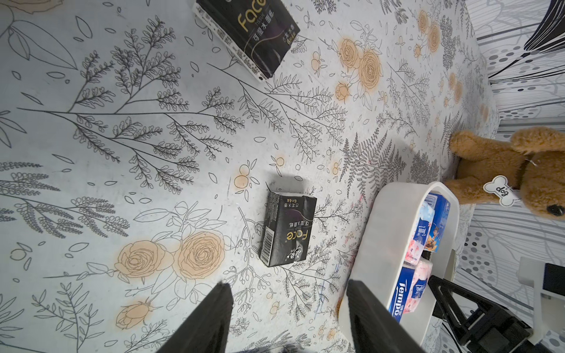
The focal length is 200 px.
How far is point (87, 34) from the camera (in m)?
0.11
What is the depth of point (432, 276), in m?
0.33
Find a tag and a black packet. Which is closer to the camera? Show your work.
Tag: at (497, 186), depth ≈ 36.7 cm
Black packet: at (289, 218), depth ≈ 18.0 cm
Depths: 18.0 < 36.7
Closer to the camera: black packet
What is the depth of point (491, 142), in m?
0.39
